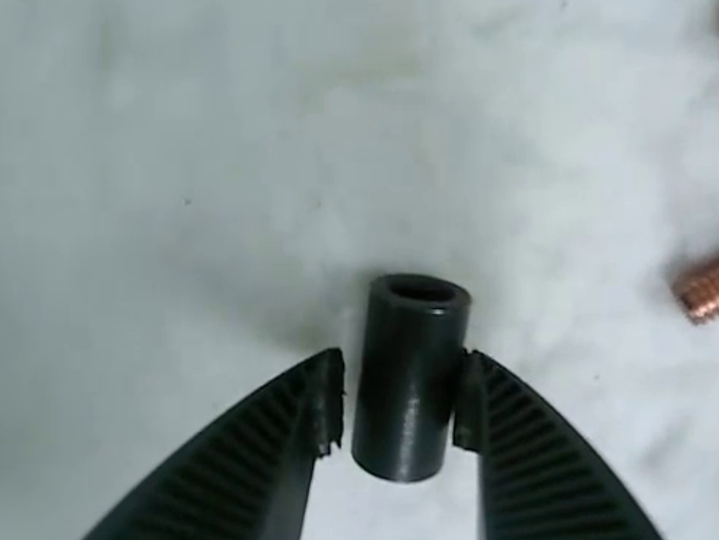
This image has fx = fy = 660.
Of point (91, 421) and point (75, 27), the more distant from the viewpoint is point (91, 421).
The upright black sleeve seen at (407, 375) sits 117 millimetres from the camera.
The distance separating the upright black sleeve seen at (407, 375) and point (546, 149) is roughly 51 millimetres.
